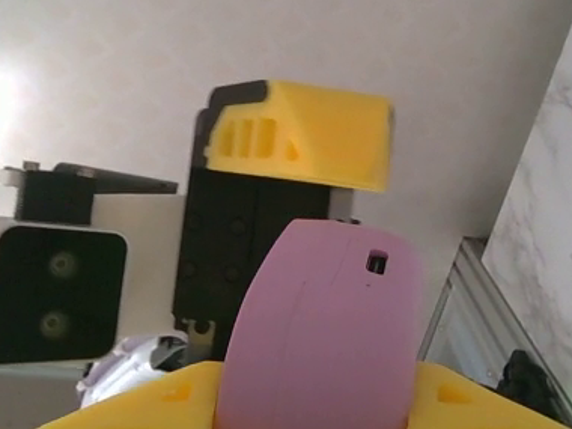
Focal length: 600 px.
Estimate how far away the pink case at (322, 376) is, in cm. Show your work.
Actual size: about 2.4 cm
Edge pixels: (223, 367), (413, 386)
Size in pixels = sqrt((413 - 223)^2 + (386 - 367)^2) = 191 px
Depth = focal length * actual size / size in pixels = 600 * 2.4 / 191 = 7.5 cm
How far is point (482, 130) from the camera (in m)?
0.776
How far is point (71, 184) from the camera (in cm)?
19.3
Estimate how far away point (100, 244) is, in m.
0.187
